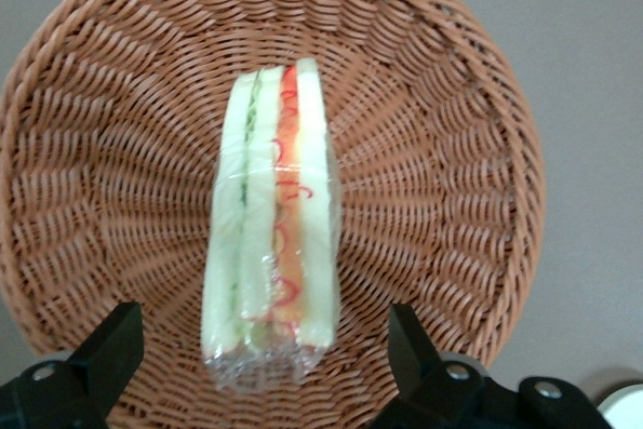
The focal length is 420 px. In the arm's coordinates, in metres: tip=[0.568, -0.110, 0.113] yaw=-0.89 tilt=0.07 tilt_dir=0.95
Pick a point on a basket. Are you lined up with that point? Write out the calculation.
Basket: pixel (104, 143)
Spot straight below the gripper: (269, 309)
Error right in the picture ≈ -0.110 m
Error up in the picture ≈ 0.063 m
Picture right, in the arm's axes = (cos(yaw), sin(yaw)) = (cos(-0.89), sin(-0.89)) = (0.629, -0.777)
Picture up, in the arm's axes = (-sin(yaw), cos(yaw)) = (0.777, 0.629)
Move = error right * picture right + error up * picture up = -0.110 * (0.629, -0.777) + 0.063 * (0.777, 0.629) = (-0.020, 0.125) m
Target = tip + move = (0.568, -0.110) + (-0.020, 0.125) = (0.548, 0.015) m
Length of the move = sqrt((-0.020)^2 + 0.125^2) = 0.127 m
Lined up (within 0.02 m)? 0.127 >= 0.02, so no
